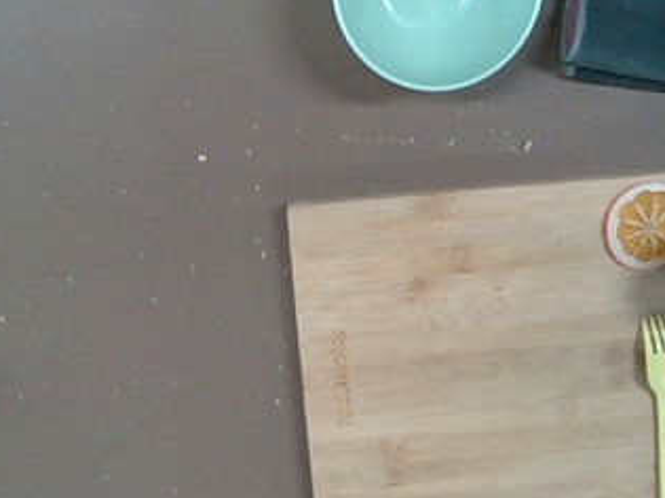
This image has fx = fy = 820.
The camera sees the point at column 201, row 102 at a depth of 525 millimetres.
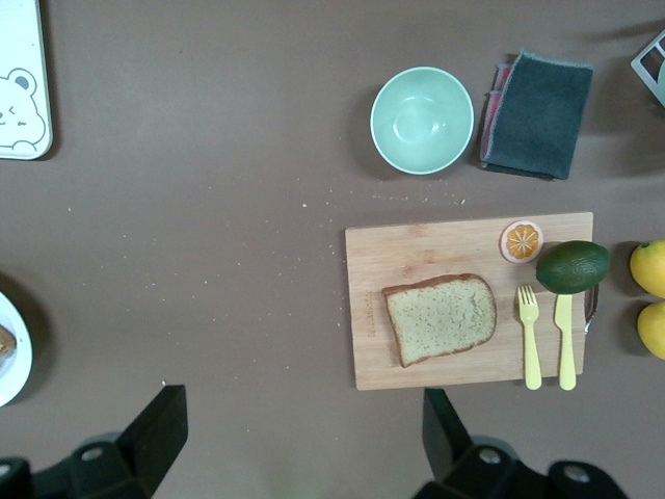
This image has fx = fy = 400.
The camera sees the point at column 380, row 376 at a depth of 581 millimetres.
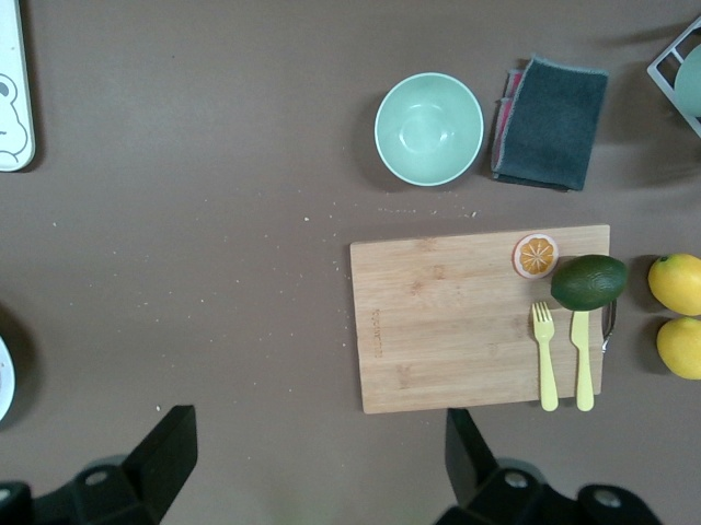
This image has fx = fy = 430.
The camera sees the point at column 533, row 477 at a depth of 107 millimetres.
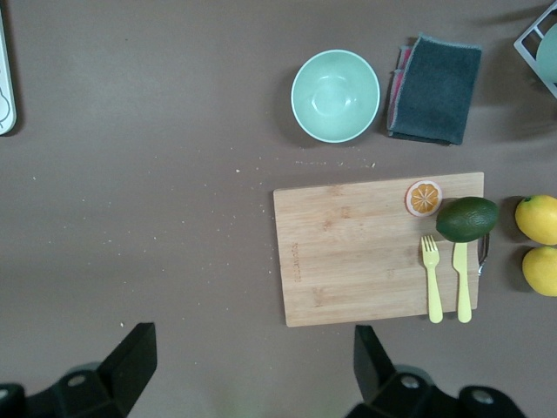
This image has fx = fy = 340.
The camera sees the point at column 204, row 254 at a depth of 559 millimetres.
